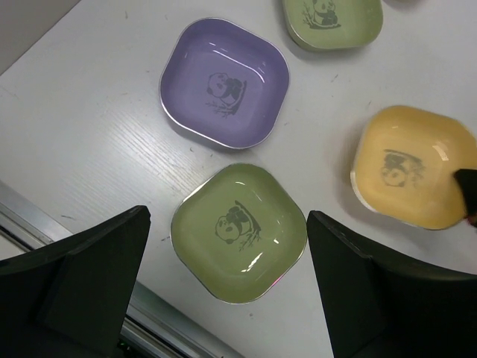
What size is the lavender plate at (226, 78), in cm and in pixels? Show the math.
Actual span ≈ 14.1 cm
Opposite edges: (170, 58), (279, 109)
Span in the image = √((279 - 170)² + (109 - 58)²) = 120 px
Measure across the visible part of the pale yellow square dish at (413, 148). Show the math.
Actual span ≈ 14.4 cm
Opposite edges: (401, 220), (430, 113)
Span in the image = √((430 - 401)² + (220 - 113)²) = 111 px
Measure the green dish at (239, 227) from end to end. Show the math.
Actual span ≈ 14.4 cm
Opposite edges: (194, 274), (285, 192)
Span in the image = √((285 - 194)² + (274 - 192)²) = 122 px
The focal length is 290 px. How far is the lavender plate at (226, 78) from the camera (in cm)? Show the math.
Depth = focal length × actual span / span in the image = 290 × 14.1 / 120 = 34.1 cm
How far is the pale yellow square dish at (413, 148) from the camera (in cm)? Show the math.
Depth = focal length × actual span / span in the image = 290 × 14.4 / 111 = 37.6 cm
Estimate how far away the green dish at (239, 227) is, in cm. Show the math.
Depth = focal length × actual span / span in the image = 290 × 14.4 / 122 = 34.2 cm
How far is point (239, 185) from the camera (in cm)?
36.9
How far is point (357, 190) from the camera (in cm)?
35.1
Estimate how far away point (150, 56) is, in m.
0.360
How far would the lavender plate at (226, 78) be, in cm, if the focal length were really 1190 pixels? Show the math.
Depth = focal length × actual span / span in the image = 1190 × 14.1 / 120 = 139.8 cm
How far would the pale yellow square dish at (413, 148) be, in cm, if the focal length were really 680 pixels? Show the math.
Depth = focal length × actual span / span in the image = 680 × 14.4 / 111 = 88.2 cm
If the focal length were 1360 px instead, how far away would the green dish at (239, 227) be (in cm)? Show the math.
Depth = focal length × actual span / span in the image = 1360 × 14.4 / 122 = 160.5 cm
